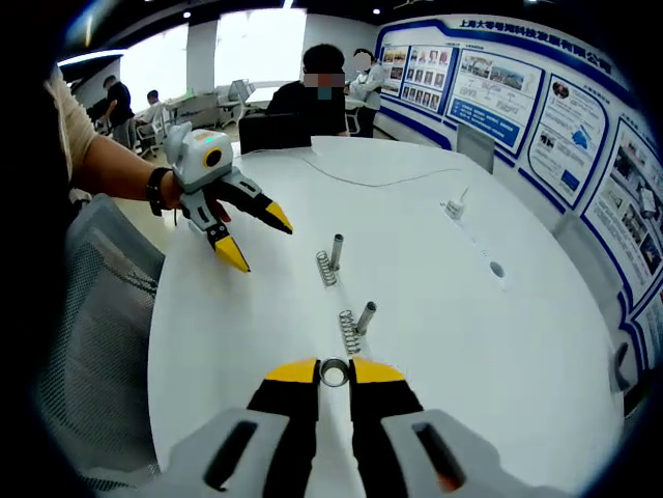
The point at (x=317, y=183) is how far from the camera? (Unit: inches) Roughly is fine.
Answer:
19 in
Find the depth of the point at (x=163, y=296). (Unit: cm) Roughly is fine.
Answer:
24 cm
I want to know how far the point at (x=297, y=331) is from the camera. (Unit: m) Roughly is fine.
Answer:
0.24 m
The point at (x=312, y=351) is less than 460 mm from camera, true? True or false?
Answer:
true
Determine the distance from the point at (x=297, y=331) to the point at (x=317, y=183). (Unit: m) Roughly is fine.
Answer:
0.34 m
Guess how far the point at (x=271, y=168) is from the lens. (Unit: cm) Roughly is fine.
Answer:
51 cm
